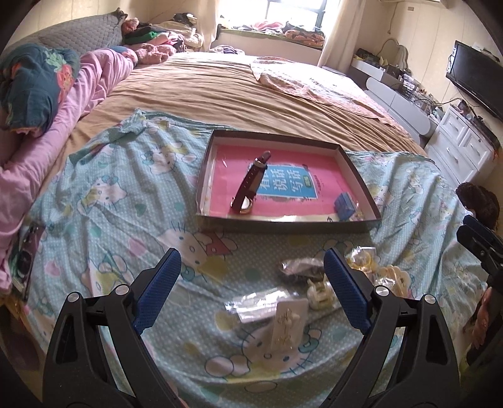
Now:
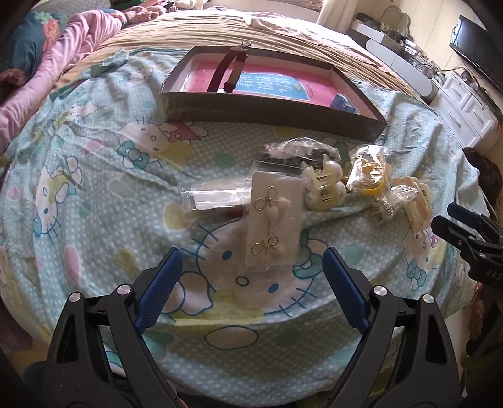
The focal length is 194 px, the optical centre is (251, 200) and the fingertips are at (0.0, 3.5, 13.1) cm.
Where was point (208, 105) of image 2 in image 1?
[237, 225]
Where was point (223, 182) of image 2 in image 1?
[255, 299]
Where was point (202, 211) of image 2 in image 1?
[245, 323]
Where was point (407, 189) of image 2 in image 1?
[387, 281]
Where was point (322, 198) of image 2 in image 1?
[320, 304]
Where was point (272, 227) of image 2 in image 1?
[287, 331]
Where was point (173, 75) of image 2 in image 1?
[201, 181]
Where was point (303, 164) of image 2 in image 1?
[308, 281]
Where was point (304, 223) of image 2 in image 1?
[307, 322]
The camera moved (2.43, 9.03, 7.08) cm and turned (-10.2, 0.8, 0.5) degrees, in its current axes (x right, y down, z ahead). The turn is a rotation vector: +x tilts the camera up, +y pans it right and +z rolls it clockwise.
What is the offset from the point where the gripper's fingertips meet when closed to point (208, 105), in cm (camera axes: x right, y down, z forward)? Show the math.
Match in image 1: (237, 225)
Lens distortion: too large to triangulate
Depth by eye ≈ 18.7 cm
Right of the camera ≈ -4.6 cm
Down from the camera ≈ -10.2 cm
From the fingertips = (right, down, depth) − fingertips = (-4.6, -10.2, 18.7) − (0.0, 3.5, 13.1) = (-4.6, -13.7, 5.6) cm
Between the fingers? no
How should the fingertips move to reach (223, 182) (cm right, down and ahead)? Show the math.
Match in image 1: (255, 299)
Lens distortion: too large to triangulate
Depth by eye ≈ 14.9 cm
Right of the camera = (x − centre x) × depth ÷ focal length = (223 − 251) × 14.9 ÷ 194 = -2.2 cm
Down from the camera = (y − centre y) × depth ÷ focal length = (182 − 200) × 14.9 ÷ 194 = -1.4 cm
From the fingertips = (right, down, depth) − fingertips = (-2.2, -1.4, 14.9) − (0.0, 3.5, 13.1) = (-2.2, -4.9, 1.8) cm
Between the fingers? no
